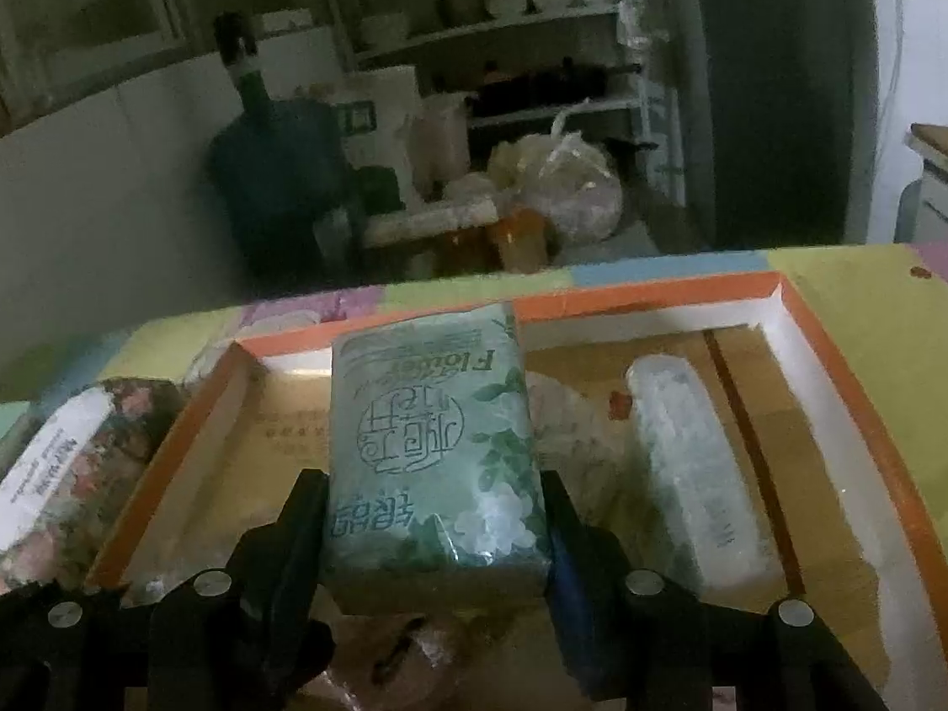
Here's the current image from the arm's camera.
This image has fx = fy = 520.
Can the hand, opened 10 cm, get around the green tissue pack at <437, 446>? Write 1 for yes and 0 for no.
1
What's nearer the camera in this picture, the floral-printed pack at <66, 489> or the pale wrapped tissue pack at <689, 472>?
The pale wrapped tissue pack
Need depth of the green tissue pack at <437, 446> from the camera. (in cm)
Approximately 10.9 cm
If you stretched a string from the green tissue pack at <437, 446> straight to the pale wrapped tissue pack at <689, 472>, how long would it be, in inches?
Approximately 2.5 in
